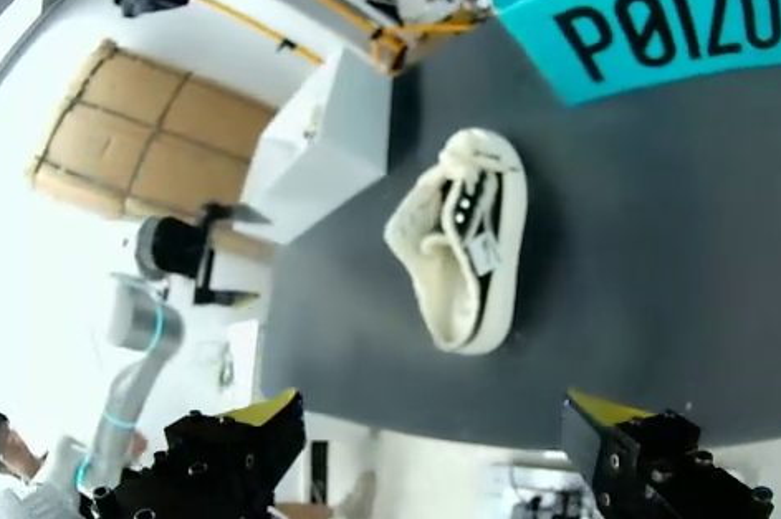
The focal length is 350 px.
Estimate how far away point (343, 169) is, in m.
0.56
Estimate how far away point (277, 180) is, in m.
0.56
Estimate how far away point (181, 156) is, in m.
1.19
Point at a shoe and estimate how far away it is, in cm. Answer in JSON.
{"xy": [454, 232], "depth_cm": 30.3}
